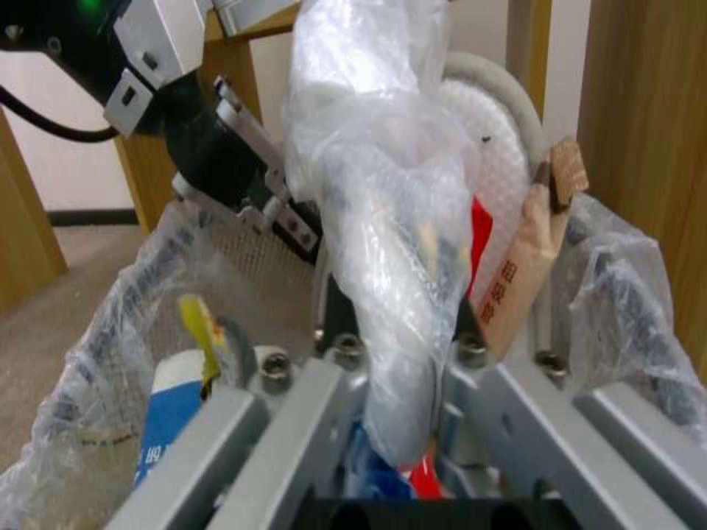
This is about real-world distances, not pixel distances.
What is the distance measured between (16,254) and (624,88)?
1.31 m

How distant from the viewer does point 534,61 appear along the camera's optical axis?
13.39 inches

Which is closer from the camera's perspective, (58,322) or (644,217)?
(644,217)

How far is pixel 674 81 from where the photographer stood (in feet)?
0.92

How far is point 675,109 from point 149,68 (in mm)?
362

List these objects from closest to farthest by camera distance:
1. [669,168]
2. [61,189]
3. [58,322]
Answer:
1. [669,168]
2. [58,322]
3. [61,189]

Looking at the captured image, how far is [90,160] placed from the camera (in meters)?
1.19

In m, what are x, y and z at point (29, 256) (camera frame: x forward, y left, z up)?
(0.957, 0.885, 0.014)

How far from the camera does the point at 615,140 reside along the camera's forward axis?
394mm

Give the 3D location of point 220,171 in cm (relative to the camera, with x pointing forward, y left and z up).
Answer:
(15.1, 5.7, 2.9)

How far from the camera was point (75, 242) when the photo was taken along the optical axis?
3.952 ft

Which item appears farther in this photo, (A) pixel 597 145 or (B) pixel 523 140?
(A) pixel 597 145

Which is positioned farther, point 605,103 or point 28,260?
point 28,260

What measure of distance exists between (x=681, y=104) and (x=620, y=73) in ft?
0.42

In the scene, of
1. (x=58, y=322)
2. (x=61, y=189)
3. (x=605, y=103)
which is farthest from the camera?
(x=61, y=189)

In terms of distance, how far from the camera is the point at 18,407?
2.212 feet

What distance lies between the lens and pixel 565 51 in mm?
777

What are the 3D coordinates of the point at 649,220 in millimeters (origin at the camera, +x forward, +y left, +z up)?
(319, -266, 29)

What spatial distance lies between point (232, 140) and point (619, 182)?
1.346 ft

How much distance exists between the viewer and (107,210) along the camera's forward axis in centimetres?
125.4

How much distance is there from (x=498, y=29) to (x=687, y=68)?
0.57 meters

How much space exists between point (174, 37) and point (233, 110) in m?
0.03

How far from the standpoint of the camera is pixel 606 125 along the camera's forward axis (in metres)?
0.42
